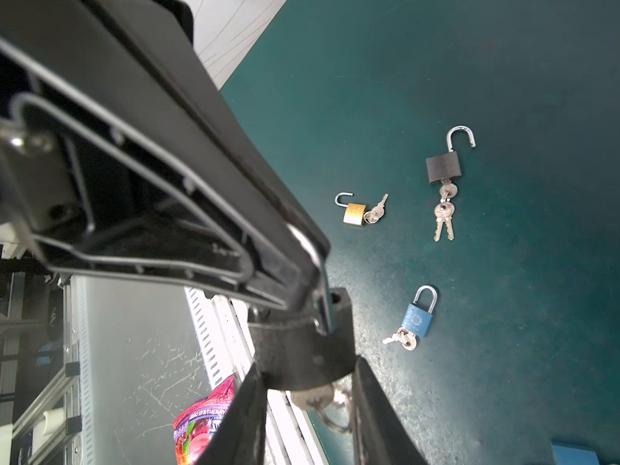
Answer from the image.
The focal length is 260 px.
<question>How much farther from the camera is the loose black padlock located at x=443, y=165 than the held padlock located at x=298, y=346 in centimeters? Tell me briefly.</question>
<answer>Estimated 20.9 centimeters.</answer>
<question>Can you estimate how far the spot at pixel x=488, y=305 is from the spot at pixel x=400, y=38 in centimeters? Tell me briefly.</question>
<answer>About 34.5 centimeters apart.</answer>
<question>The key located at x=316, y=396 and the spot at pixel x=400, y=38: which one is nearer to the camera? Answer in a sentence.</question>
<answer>The key located at x=316, y=396 is closest.</answer>
